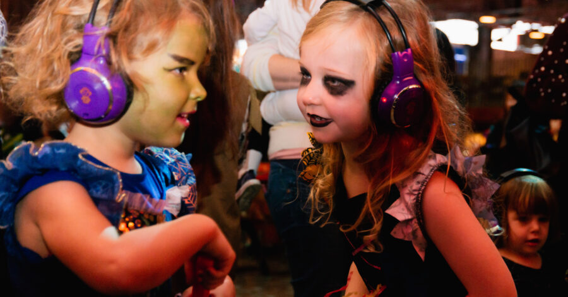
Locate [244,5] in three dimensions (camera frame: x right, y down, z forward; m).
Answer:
(-0.27, -0.96, 3.48)

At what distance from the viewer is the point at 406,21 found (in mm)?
1144

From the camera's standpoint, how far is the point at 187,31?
2.93ft

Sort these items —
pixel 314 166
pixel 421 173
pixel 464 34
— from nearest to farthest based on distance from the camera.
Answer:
pixel 421 173
pixel 314 166
pixel 464 34

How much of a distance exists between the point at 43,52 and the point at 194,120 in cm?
78

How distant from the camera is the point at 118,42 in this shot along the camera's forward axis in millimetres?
849

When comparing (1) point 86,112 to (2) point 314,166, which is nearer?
(1) point 86,112

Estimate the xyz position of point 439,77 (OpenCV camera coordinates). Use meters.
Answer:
(0.35, -0.16, 1.17)

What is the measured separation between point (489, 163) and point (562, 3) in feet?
17.8

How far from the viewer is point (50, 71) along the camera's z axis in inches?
34.1

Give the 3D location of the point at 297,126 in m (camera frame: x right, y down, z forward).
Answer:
(0.04, -0.07, 1.63)

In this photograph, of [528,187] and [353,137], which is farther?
[528,187]

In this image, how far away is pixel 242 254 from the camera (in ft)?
16.5

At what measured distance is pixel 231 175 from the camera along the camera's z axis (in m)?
1.90

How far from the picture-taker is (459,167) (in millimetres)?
1184

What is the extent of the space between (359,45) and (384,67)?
70mm

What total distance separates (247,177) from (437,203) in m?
1.10

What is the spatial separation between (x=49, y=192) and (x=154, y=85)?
0.78 ft

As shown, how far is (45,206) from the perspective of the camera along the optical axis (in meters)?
0.80

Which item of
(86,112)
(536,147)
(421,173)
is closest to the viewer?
(86,112)

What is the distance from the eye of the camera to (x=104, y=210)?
855 millimetres

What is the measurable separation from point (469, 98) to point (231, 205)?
9722 mm
